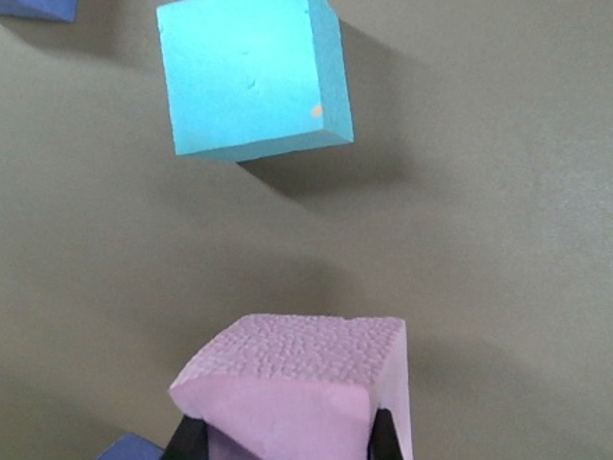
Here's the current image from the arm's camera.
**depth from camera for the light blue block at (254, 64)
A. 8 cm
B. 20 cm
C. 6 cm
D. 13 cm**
B. 20 cm

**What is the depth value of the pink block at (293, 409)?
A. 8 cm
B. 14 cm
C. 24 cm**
B. 14 cm

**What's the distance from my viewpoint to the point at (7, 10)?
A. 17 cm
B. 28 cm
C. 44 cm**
B. 28 cm

